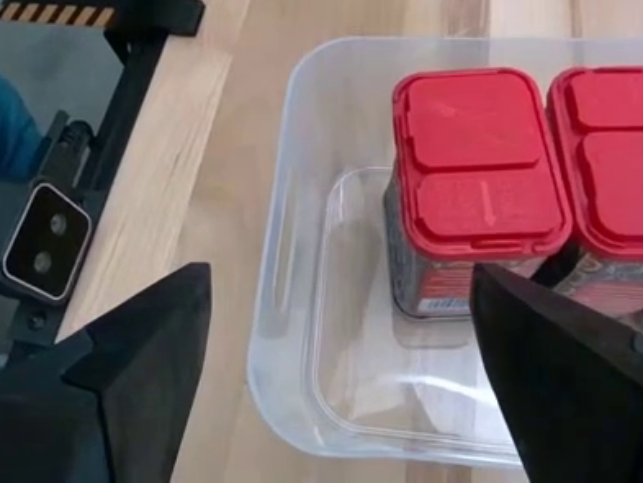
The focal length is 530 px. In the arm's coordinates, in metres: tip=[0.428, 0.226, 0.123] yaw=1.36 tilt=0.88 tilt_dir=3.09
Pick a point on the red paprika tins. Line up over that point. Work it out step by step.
Red paprika tins: at (483, 164)
Going straight down, the gripper lands at: (375, 382)
Offset right in the picture ≈ 0.040 m
Offset up in the picture ≈ 0.046 m
Picture right, in the arm's axes = (cos(yaw), sin(yaw)) = (cos(1.36), sin(1.36)) = (0.209, 0.978)
Picture up, in the arm's axes = (-sin(yaw), cos(yaw)) = (-0.978, 0.209)
Move = offset right · picture right + offset up · picture up = 0.040 · (0.209, 0.978) + 0.046 · (-0.978, 0.209) = (-0.037, 0.049) m
Goal = tip + move = (0.428, 0.226) + (-0.037, 0.049) = (0.391, 0.275) m
Distance to move = √((-0.037)² + 0.049²) = 0.061 m
Lined up already (within 0.02 m)? 0.061 ≥ 0.02, so no
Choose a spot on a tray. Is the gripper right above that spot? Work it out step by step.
Tray: at (305, 305)
Going straight down, the gripper lands at: (375, 382)
Offset right in the picture ≈ -0.029 m
Offset up in the picture ≈ 0.034 m
Picture right, in the arm's axes = (cos(yaw), sin(yaw)) = (cos(1.36), sin(1.36)) = (0.209, 0.978)
Picture up, in the arm's axes = (-sin(yaw), cos(yaw)) = (-0.978, 0.209)
Move = offset right · picture right + offset up · picture up = -0.029 · (0.209, 0.978) + 0.034 · (-0.978, 0.209) = (-0.039, -0.021) m
Goal = tip + move = (0.428, 0.226) + (-0.039, -0.021) = (0.389, 0.205) m
Distance to move = √((-0.039)² + (-0.021)²) = 0.044 m
Lined up (within 0.02 m)? 0.044 ≥ 0.02, so no
